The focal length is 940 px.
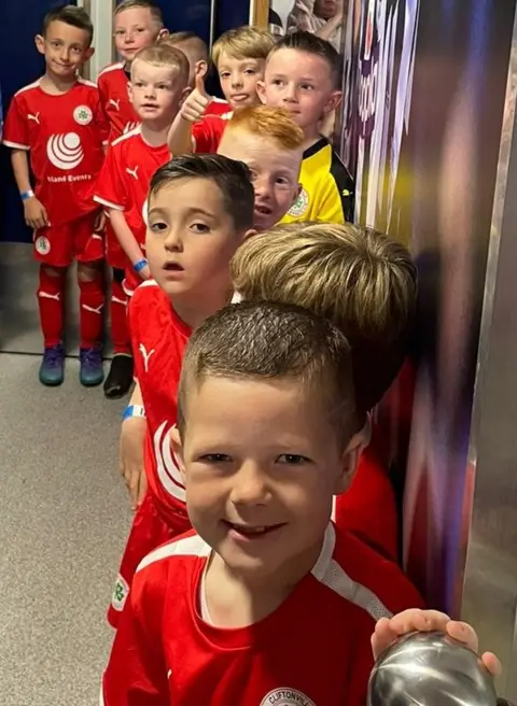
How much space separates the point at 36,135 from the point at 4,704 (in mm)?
2538

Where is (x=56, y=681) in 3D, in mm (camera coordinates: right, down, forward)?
(-469, 764, 2180)

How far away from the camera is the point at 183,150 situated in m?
2.62

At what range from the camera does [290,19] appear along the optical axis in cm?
398

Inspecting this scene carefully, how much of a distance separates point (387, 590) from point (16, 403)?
3053 mm

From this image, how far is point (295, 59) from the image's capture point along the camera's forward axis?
7.81 feet

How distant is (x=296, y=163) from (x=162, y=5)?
2.46 metres

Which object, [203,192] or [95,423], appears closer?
[203,192]

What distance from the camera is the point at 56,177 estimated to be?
3938mm

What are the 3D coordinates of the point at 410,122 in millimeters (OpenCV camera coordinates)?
(203, -307, 1249)

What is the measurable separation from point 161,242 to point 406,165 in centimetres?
42

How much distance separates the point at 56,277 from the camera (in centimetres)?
411

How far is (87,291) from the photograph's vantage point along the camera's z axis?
4.12 meters

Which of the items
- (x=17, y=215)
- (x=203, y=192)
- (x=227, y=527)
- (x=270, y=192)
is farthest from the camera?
(x=17, y=215)

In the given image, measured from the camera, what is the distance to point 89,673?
7.25ft

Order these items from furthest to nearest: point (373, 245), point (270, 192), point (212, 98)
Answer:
point (212, 98), point (270, 192), point (373, 245)

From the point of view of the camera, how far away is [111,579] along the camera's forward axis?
259 centimetres

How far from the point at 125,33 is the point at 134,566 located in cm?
273

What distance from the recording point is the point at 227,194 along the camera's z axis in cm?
154

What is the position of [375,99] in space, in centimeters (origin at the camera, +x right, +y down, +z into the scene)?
(26, -56, 208)

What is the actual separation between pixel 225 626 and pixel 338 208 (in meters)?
1.50

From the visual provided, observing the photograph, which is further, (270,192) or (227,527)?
(270,192)

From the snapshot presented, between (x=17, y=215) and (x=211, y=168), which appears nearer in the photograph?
(x=211, y=168)
